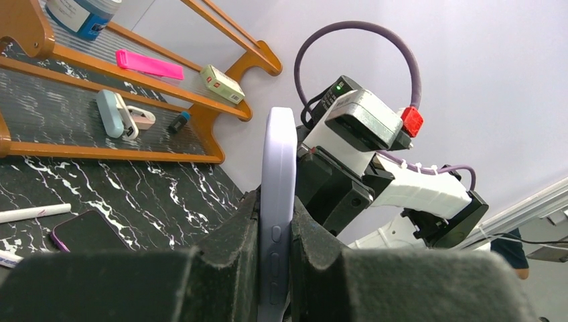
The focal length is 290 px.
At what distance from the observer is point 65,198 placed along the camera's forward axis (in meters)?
0.40

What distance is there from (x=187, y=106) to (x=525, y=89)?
2.754 feet

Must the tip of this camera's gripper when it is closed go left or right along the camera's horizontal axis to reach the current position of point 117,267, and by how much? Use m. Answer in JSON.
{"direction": "left", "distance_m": 0.016}

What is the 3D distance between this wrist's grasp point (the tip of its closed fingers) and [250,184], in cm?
69.2

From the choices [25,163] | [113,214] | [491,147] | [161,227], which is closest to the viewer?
[25,163]

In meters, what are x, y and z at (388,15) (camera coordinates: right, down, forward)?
(0.258, -0.347, 0.674)

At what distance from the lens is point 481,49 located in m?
0.65

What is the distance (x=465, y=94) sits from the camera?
0.68 metres

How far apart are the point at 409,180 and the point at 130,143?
50.3cm

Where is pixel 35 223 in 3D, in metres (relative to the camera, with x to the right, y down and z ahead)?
(-0.301, 0.073, 0.353)

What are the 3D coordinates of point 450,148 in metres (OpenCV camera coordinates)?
(0.428, -0.038, 0.716)

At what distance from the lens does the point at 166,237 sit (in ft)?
1.66

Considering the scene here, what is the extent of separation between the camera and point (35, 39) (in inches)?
12.60

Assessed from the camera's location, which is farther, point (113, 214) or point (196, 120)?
point (196, 120)

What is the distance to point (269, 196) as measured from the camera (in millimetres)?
100

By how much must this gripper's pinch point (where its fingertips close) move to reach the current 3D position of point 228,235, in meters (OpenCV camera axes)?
(-0.013, 0.004, -0.061)

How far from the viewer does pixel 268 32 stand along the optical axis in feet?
2.44

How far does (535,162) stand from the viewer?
2.244ft

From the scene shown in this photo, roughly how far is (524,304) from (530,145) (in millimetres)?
865

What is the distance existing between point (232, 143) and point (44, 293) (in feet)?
2.66

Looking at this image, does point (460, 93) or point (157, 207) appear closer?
point (157, 207)

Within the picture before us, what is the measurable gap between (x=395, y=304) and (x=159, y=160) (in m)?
0.65

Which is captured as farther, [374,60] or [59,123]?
[374,60]

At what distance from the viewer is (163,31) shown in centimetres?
80.8

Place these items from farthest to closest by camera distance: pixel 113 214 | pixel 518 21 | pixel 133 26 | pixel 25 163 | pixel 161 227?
pixel 133 26, pixel 518 21, pixel 161 227, pixel 113 214, pixel 25 163

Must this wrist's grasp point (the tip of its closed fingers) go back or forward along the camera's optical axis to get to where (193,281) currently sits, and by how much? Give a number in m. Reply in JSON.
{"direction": "back", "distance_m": 0.111}

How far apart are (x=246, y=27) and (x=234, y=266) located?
795mm
